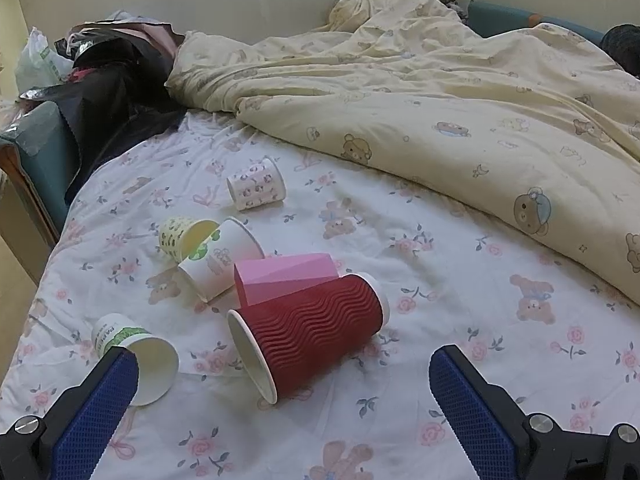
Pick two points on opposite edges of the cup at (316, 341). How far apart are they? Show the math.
Actual span ≈ 7.1 cm
Opposite edges: (301, 290), (325, 370)
Apparent span = √((325 − 301)² + (370 − 290)²) = 84 px
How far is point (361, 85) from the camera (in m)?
0.702
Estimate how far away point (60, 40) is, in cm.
113.0
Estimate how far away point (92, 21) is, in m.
1.243
